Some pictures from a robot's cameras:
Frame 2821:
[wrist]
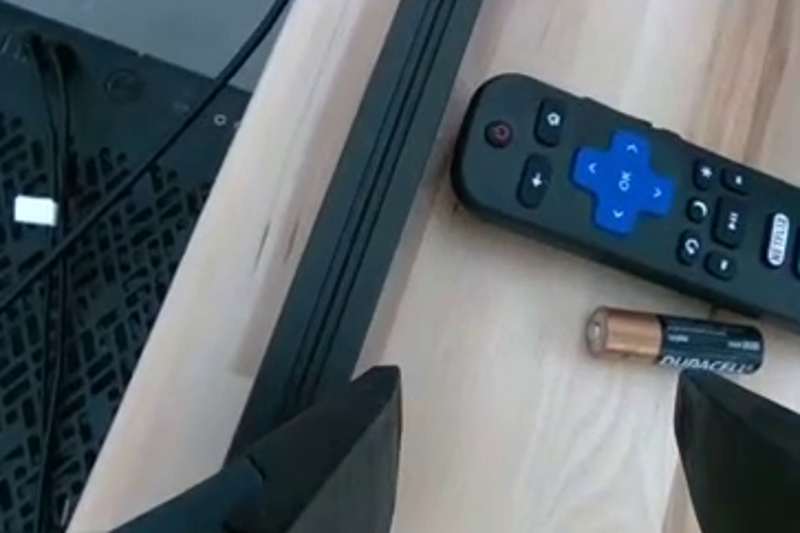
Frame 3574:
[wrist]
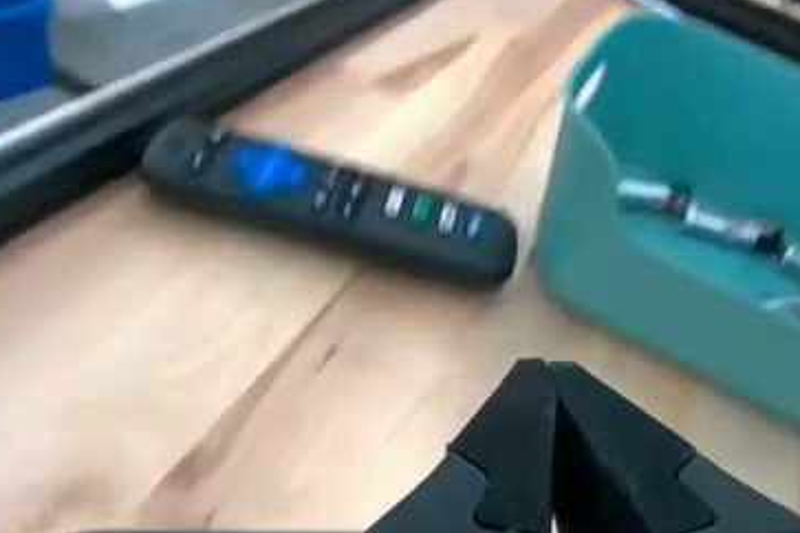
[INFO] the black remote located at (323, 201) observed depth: 25.6 cm.
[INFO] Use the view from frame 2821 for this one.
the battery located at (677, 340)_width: 1.4 cm.
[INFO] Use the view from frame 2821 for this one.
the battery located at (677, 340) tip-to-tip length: 5.1 cm.
